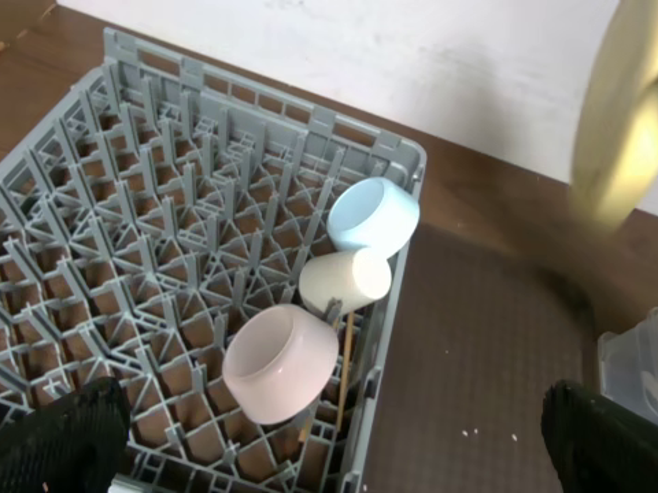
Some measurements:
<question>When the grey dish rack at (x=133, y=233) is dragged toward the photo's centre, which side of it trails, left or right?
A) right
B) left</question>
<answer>B</answer>
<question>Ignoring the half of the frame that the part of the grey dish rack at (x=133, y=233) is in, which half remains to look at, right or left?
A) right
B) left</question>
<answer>A</answer>
